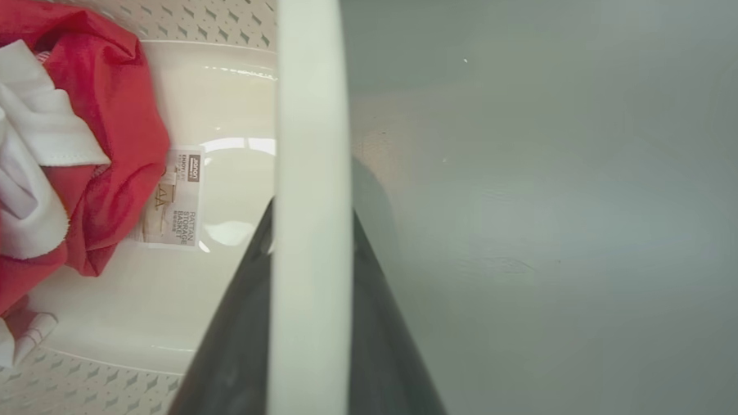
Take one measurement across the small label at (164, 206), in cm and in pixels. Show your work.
Physical span ≈ 5.0 cm
Edges: (162, 243), (169, 153)
Span in the image = √((169 - 162)² + (243 - 153)²) = 90 px
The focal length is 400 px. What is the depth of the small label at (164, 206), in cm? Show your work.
Distance from the camera = focal length × physical span / span in the image = 400 × 5.0 / 90 = 22.2 cm
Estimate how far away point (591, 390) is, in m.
0.192
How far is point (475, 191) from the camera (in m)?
0.209
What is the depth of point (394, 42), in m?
0.222
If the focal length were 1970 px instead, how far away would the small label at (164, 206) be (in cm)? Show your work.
Distance from the camera = focal length × physical span / span in the image = 1970 × 5.0 / 90 = 109.4 cm
